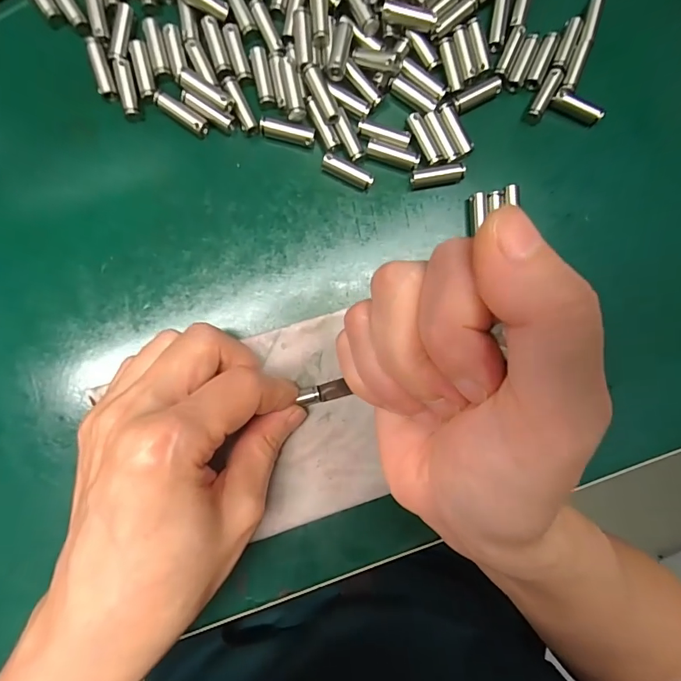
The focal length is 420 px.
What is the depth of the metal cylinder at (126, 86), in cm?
18.3
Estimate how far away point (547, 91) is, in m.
0.20
